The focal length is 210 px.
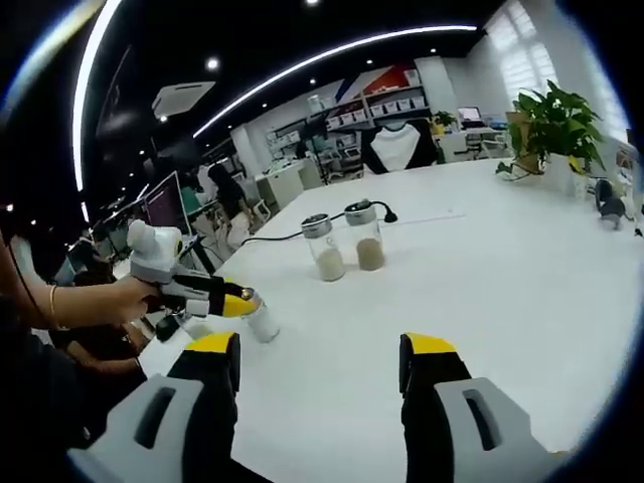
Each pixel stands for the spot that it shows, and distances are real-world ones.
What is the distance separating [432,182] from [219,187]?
6.320 feet

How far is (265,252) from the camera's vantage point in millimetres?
646

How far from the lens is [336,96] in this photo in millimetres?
4296

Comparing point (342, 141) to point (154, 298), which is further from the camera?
point (342, 141)

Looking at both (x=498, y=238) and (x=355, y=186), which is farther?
(x=355, y=186)

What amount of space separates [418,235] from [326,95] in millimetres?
5326

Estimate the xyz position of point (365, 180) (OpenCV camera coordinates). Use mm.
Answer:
(236, -306, 1025)

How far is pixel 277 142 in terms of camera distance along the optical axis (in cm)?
531.5

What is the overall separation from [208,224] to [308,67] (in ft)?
13.209

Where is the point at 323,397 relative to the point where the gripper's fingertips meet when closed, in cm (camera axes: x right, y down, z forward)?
(-0.6, 13.2, 7.6)

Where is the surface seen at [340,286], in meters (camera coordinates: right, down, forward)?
(0.040, 0.084, 0.389)

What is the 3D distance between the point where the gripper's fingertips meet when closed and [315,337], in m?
0.193

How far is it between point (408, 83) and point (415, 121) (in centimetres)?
403.5

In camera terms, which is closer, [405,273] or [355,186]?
[405,273]

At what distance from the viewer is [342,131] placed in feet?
15.134

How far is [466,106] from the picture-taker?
9.982 feet

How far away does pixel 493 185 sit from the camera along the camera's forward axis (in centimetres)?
52.0

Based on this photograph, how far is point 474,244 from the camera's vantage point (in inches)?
13.48

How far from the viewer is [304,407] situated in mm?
197

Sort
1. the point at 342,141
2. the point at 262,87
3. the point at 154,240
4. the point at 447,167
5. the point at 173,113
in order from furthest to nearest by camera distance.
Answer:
the point at 342,141
the point at 262,87
the point at 173,113
the point at 447,167
the point at 154,240

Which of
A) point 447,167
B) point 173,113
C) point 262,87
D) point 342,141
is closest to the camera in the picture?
point 447,167

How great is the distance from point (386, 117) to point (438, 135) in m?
2.191

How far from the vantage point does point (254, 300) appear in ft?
0.941

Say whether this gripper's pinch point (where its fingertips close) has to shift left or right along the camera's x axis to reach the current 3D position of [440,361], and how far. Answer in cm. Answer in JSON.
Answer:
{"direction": "right", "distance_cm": 4.0}

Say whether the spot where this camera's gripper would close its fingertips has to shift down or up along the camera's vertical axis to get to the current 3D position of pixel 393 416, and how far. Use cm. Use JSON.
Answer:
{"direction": "down", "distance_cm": 12.8}

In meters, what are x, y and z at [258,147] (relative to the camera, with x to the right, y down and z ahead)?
(-1.763, -2.715, 5.544)

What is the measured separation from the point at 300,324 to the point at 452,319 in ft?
0.777
